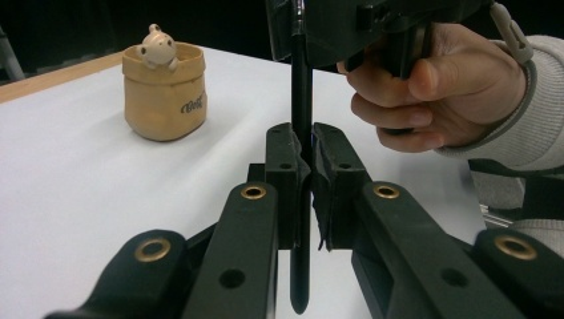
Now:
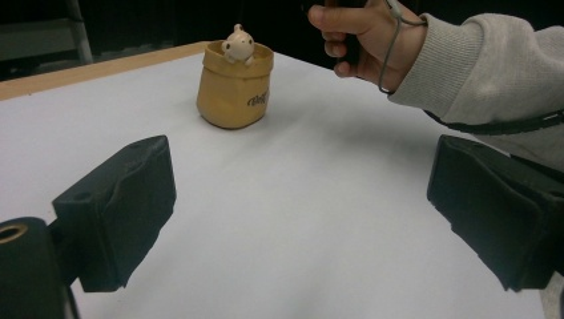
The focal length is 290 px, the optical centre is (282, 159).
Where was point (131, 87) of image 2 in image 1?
[49, 107]
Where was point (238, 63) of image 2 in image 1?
[161, 68]
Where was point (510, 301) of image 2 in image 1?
hidden
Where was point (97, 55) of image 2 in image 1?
[32, 72]
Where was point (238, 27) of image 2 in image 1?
[154, 27]
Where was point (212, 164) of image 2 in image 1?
[146, 184]
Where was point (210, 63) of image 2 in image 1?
[130, 71]
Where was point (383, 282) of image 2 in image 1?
[340, 289]
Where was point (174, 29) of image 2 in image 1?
[114, 36]
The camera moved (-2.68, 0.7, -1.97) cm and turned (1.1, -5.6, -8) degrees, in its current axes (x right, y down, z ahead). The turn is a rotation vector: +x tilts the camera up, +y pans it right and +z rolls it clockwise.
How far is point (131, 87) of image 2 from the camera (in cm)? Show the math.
Match in image 1: (49, 107)
Lens distortion: small
Corrected for the turn = (49, 107) rotated by (-1.1, 5.6, 8) degrees = (101, 88)
Shift in x = 101 - 131 = -30 px
Pixels from centre = 101 - 282 = -181 px
Depth = (focal length * move right - pixels from centre * move ahead) / shift = (290 * (-2.68) - (-181) * (-1.97)) / (-30) = (-777.2 - 356.57) / (-30) = -1133.77 / (-30) = 37.8 cm
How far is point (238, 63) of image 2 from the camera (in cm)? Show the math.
Match in image 1: (161, 68)
Lens distortion: small
Corrected for the turn = (161, 68) rotated by (-1.1, 5.6, 8) degrees = (206, 64)
Shift in x = 206 - 238 = -32 px
Pixels from centre = 206 - 282 = -76 px
Depth = (focal length * move right - pixels from centre * move ahead) / shift = (290 * (-2.68) - (-76) * (-1.97)) / (-32) = (-777.2 - 149.72) / (-32) = -926.92 / (-32) = 29.0 cm
